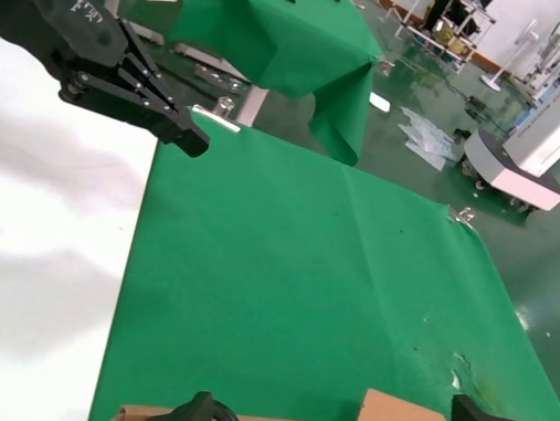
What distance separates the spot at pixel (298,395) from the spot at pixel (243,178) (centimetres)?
roughly 29.8 centimetres
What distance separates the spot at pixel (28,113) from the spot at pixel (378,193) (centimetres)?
roughly 51.1 centimetres
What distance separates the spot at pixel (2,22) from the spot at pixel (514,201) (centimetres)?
roughly 311.7 centimetres
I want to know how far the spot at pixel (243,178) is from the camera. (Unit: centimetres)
roughly 59.4 centimetres
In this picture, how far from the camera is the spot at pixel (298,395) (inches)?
roughly 15.8 inches
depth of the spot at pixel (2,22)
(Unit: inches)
roughly 11.3 inches
